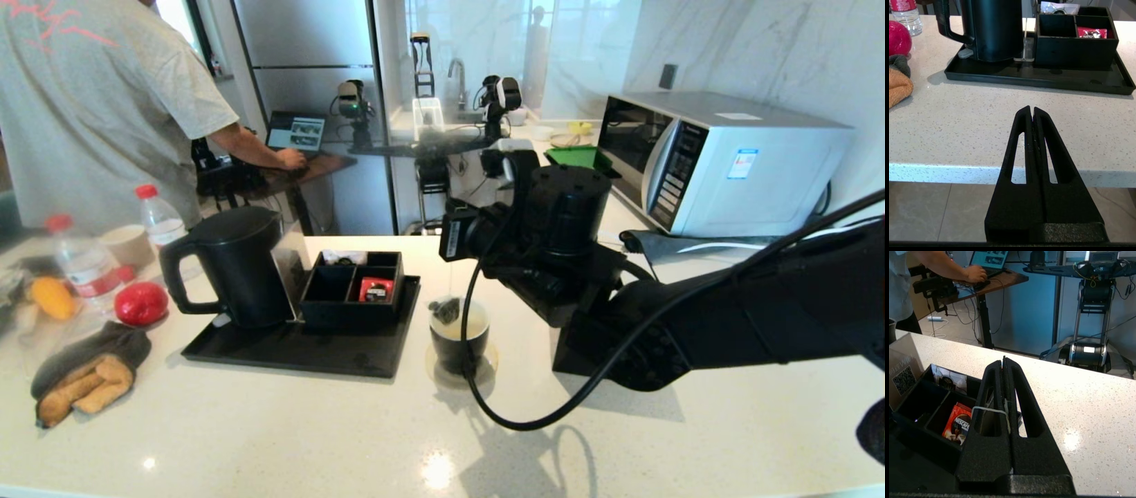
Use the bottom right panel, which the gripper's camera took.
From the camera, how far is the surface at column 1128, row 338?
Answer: about 4.9 feet
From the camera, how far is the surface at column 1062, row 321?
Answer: about 5.2 feet
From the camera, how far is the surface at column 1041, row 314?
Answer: about 5.3 feet
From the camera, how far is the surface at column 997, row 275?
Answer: about 4.2 feet
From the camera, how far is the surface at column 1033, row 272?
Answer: about 4.0 feet
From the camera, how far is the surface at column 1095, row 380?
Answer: about 1.6 feet
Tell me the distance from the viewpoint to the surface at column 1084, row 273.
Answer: about 3.5 feet
